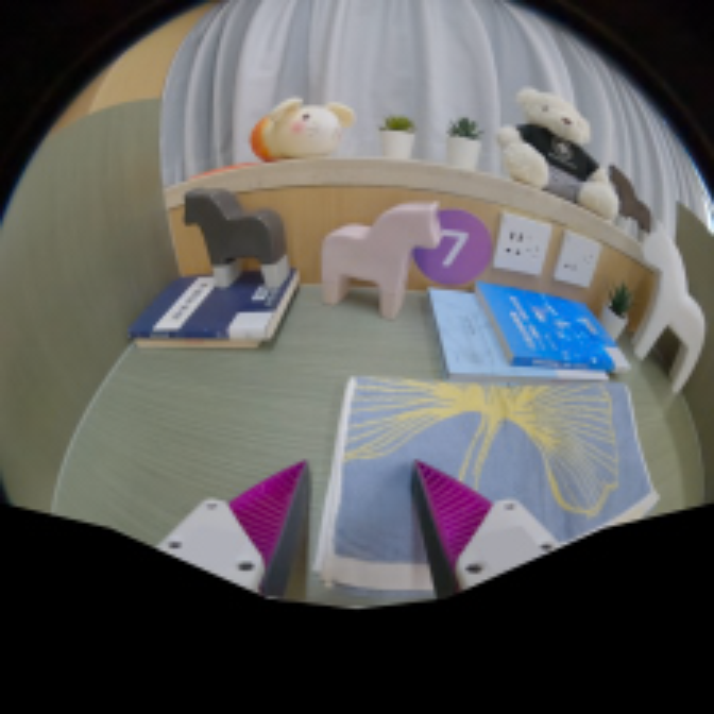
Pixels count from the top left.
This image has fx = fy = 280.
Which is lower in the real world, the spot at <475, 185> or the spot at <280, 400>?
The spot at <280, 400>
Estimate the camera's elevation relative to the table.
20.0 centimetres
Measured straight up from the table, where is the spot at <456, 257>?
6.3 centimetres
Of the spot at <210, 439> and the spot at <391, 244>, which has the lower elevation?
The spot at <210, 439>
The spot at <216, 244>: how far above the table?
10.2 centimetres
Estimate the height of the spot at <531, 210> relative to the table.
15.9 centimetres
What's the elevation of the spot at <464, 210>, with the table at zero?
13.5 centimetres
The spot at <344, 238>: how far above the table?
9.9 centimetres
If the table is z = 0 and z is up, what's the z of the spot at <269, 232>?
11.2 centimetres
